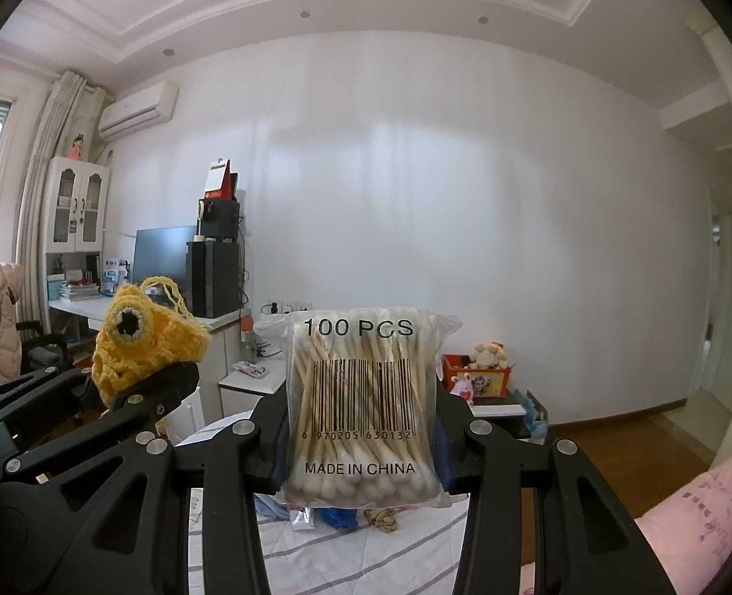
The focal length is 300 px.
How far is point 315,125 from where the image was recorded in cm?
157.6

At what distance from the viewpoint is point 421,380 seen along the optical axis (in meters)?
0.092

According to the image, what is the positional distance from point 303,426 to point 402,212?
1.602m

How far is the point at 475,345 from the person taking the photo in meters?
1.589

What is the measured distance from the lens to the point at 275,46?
1529 mm

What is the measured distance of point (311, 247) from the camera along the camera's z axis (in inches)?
65.59

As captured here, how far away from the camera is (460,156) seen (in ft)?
4.964

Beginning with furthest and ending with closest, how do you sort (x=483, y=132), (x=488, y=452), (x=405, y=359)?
(x=483, y=132) → (x=405, y=359) → (x=488, y=452)

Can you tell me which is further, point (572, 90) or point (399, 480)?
point (572, 90)

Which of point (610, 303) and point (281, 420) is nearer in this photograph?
point (281, 420)

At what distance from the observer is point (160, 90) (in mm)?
1499

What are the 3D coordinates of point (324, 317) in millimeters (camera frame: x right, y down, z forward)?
(-14, 6, 98)

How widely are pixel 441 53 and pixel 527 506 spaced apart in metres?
2.675

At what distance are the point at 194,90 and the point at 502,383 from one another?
2943 millimetres

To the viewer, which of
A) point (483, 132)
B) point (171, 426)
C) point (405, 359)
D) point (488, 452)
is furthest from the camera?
point (483, 132)

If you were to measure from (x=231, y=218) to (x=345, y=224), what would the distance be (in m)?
0.654

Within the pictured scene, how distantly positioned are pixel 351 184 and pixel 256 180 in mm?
599

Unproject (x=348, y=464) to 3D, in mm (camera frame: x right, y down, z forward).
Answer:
(-5, 50, 79)

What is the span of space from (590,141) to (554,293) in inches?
43.49

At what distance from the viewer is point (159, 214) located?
1758 millimetres

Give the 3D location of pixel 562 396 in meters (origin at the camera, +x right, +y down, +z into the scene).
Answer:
(1.331, 0.667, 1.627)

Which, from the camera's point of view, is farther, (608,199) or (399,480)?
(608,199)

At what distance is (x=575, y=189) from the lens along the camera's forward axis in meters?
1.449
